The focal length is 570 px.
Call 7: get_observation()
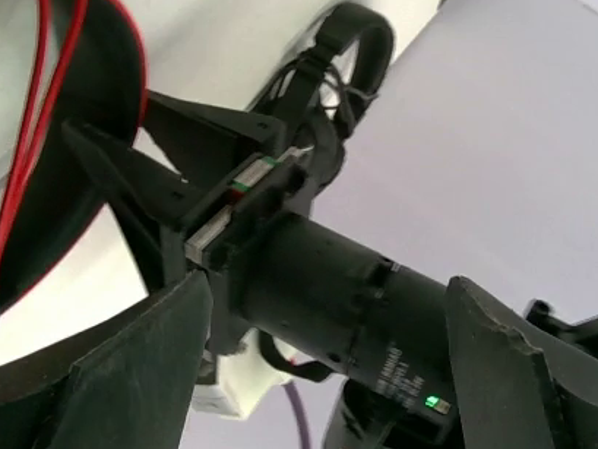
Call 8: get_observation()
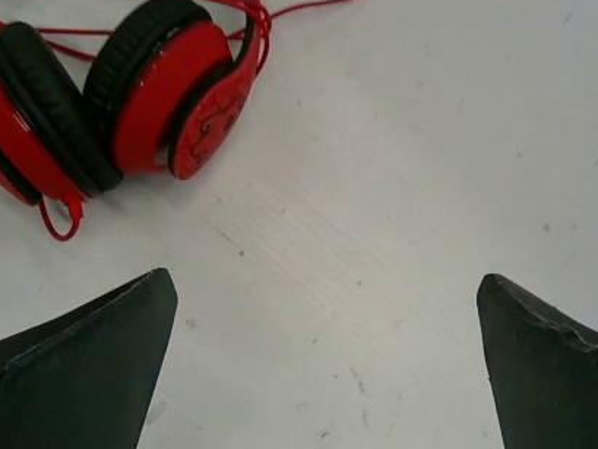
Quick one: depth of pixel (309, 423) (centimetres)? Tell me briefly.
About 32.7 centimeters from the camera.

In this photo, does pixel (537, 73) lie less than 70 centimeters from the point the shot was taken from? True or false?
true

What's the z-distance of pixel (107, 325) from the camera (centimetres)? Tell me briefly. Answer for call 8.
Roughly 11.2 centimeters from the viewpoint.

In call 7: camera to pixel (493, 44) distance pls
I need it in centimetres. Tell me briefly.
Roughly 77.9 centimeters.

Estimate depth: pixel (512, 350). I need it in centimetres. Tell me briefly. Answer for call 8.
Estimated at 12.0 centimeters.

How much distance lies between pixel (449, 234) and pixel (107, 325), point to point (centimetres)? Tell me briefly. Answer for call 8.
Straight line: 26.9 centimeters.

